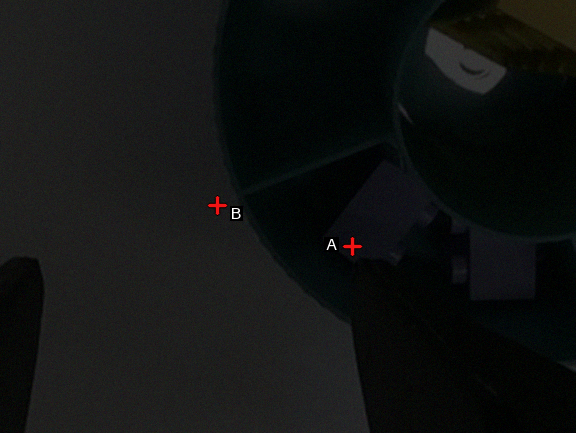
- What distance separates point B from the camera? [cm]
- 30.8 centimetres.
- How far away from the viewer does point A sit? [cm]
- 24.8 centimetres.
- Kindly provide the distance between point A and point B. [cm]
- 7.6 centimetres.
